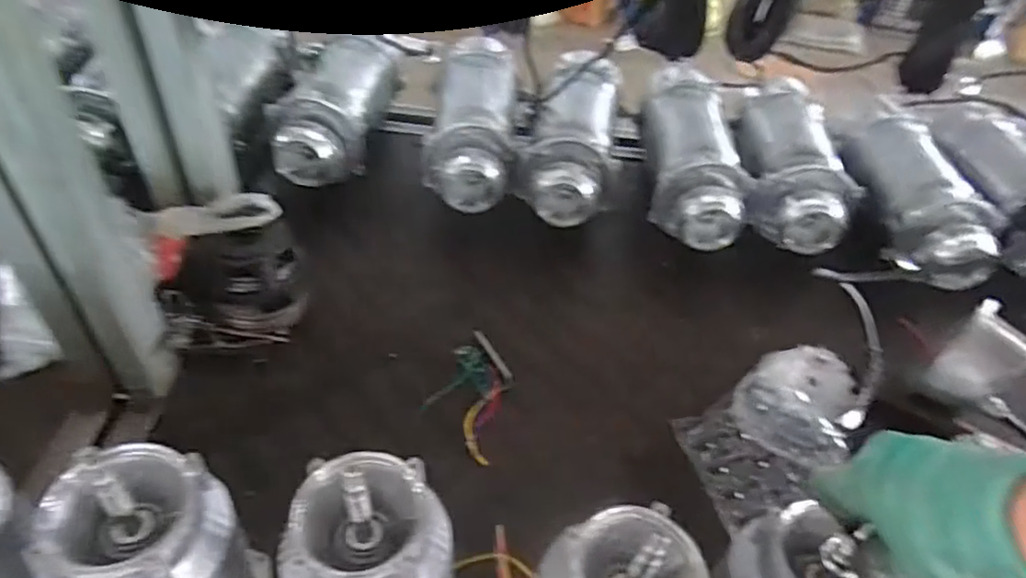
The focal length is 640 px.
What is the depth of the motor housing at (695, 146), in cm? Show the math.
Edge pixels: (687, 62), (702, 251)
Real size ≈ 30.6 cm
Size in the image = √((702 − 687)² + (251 − 62)²) = 190 px
Distance = focal length × real size / size in the image = 640 × 30.6 / 190 = 103.1 cm
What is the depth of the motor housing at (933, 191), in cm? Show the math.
Edge pixels: (858, 122), (990, 277)
Real size ≈ 31.3 cm
Size in the image = √((990 − 858)² + (277 − 122)²) = 204 px
Distance = focal length × real size / size in the image = 640 × 31.3 / 204 = 98.2 cm
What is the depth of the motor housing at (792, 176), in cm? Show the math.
Edge pixels: (746, 93), (824, 253)
Real size ≈ 28.9 cm
Size in the image = √((824 − 746)² + (253 − 93)²) = 178 px
Distance = focal length × real size / size in the image = 640 × 28.9 / 178 = 103.9 cm
